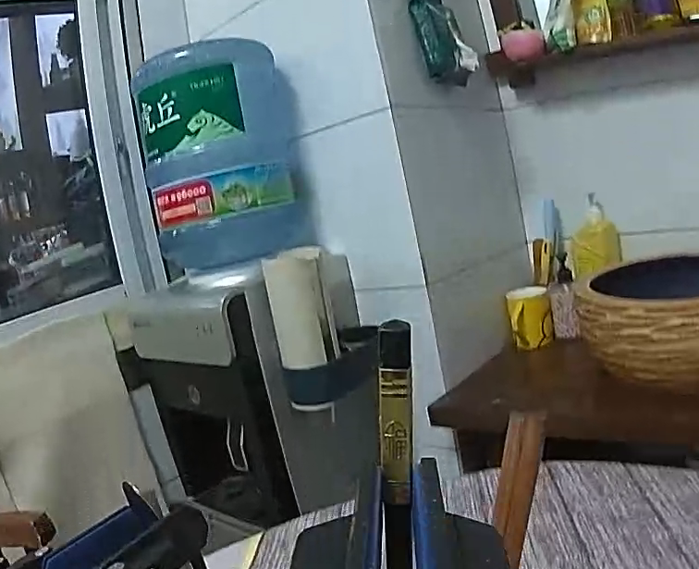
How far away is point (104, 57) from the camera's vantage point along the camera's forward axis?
3.453 ft

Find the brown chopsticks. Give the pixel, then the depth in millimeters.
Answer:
[517,484], 176 millimeters

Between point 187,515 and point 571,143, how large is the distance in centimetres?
110.4

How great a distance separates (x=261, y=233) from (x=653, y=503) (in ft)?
2.331

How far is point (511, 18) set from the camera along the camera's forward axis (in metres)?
1.082

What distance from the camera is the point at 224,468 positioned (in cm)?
101.8

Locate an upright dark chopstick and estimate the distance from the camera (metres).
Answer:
[394, 401], 0.115 metres

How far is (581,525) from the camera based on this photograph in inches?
18.81

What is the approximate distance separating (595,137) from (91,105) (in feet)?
3.347

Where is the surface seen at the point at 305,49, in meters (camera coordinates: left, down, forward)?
(0.084, -0.425, 0.968)

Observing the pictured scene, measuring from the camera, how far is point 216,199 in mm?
885

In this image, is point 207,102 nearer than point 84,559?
No

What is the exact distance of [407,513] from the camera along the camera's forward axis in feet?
0.362

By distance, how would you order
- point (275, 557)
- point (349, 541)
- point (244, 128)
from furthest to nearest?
1. point (244, 128)
2. point (275, 557)
3. point (349, 541)

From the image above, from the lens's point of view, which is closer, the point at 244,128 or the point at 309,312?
the point at 309,312

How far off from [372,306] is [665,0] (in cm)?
78.3

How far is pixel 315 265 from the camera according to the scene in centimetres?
82.1

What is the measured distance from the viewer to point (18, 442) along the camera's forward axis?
855 mm

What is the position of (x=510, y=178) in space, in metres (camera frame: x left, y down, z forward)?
(-0.341, -0.232, 1.171)
